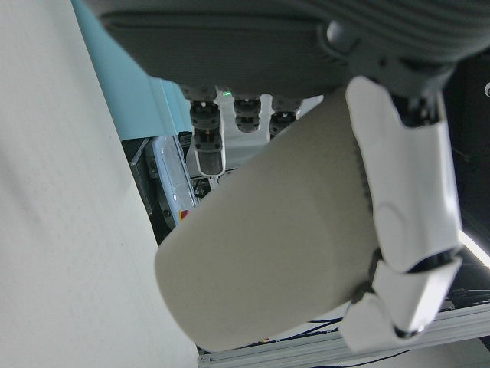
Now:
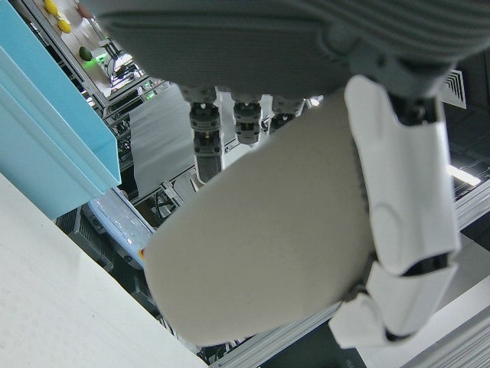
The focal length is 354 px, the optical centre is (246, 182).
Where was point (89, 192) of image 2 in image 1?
[165, 127]
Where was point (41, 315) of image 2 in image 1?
[80, 214]
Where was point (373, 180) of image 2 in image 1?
moved
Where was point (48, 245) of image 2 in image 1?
[109, 157]
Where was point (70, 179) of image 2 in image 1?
[154, 105]
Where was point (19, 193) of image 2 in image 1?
[103, 98]
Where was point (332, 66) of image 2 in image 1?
on the gripper
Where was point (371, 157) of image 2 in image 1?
moved
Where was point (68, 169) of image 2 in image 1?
[156, 95]
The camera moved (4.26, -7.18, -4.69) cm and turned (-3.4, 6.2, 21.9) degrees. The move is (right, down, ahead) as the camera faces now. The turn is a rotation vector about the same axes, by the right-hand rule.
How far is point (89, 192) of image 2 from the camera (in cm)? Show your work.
In image 1: (165, 127)
Lens distortion: small
Corrected for the turn = (165, 127) rotated by (3.4, -6.2, -21.9) degrees = (104, 147)
Parallax in y = 147 − 192 = -45 px
Pixels from centre = 147 − 182 = -35 px
Depth = (focal length × move down − pixels from centre × move ahead) ÷ parallax = (354 × (-7.18) − (-35) × (-4.69)) ÷ (-45) = (-2541.72 − 164.15) ÷ (-45) = -2705.87 ÷ (-45) = 60.1 cm
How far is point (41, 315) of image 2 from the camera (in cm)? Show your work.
In image 1: (80, 214)
Lens distortion: small
Corrected for the turn = (80, 214) rotated by (3.4, -6.2, -21.9) degrees = (55, 264)
Parallax in y = 264 − 315 = -51 px
Pixels from centre = 264 − 182 = 82 px
Depth = (focal length × move down − pixels from centre × move ahead) ÷ parallax = (354 × (-7.18) − 82 × (-4.69)) ÷ (-51) = (-2541.72 − (-384.58)) ÷ (-51) = -2157.14 ÷ (-51) = 42.3 cm
